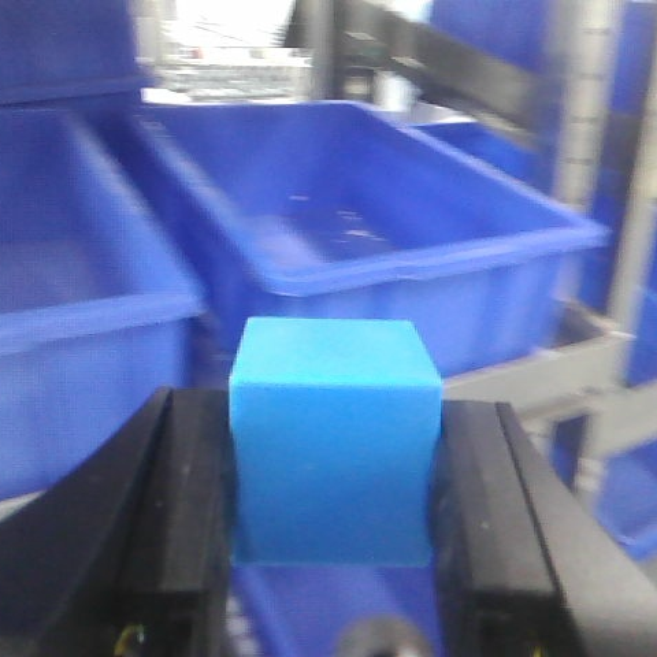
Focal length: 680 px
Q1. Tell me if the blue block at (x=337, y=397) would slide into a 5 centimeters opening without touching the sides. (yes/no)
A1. Yes.

